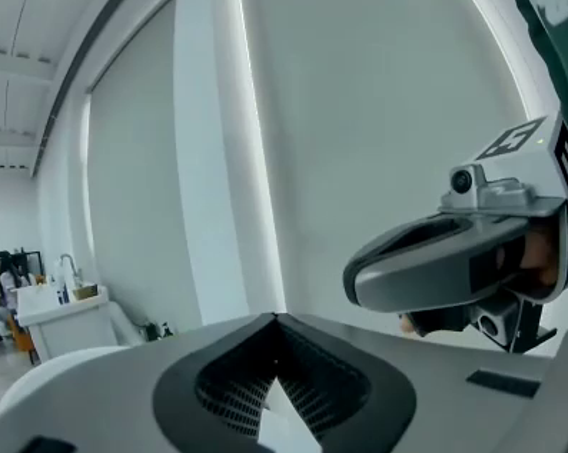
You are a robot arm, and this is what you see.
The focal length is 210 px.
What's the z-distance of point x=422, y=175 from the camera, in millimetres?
482 millimetres.
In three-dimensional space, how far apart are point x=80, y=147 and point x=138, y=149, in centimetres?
97.1 centimetres.
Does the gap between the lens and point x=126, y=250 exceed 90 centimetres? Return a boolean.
True
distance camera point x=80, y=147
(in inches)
52.6 inches.
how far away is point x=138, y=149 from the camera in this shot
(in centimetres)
103.4 centimetres.
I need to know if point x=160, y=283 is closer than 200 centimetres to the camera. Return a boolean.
True
